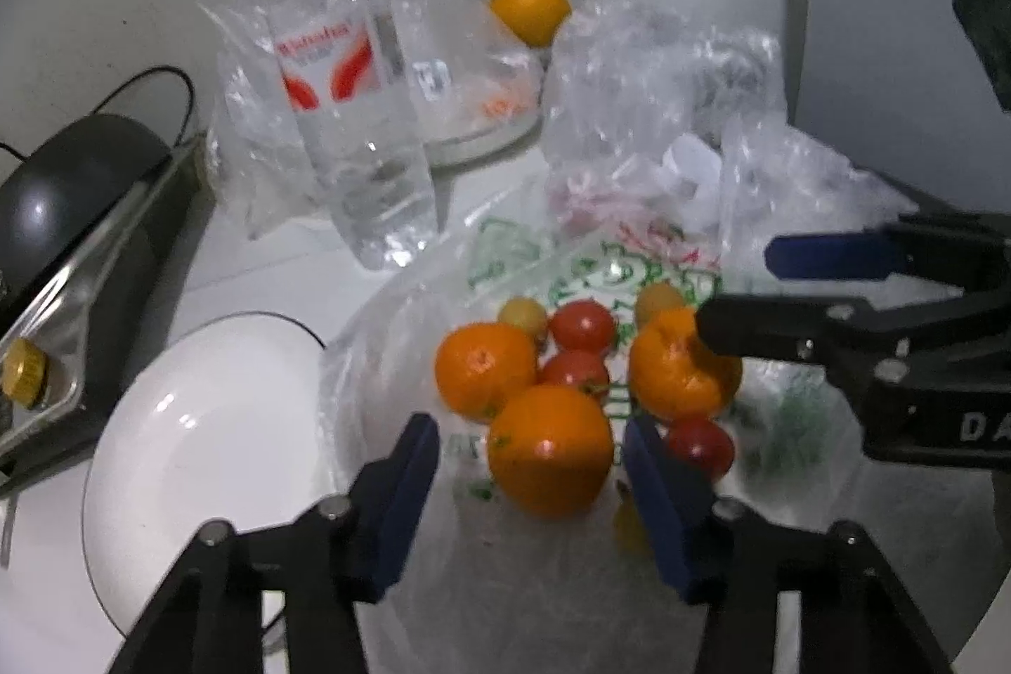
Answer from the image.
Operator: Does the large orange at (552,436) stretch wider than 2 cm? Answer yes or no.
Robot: Yes.
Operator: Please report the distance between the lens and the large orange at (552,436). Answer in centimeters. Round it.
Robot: 13 cm from the camera.
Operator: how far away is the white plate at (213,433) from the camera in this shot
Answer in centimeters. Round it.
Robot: It's about 17 cm away.
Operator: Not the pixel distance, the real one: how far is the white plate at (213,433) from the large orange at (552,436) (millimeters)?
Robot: Just about 178 mm.
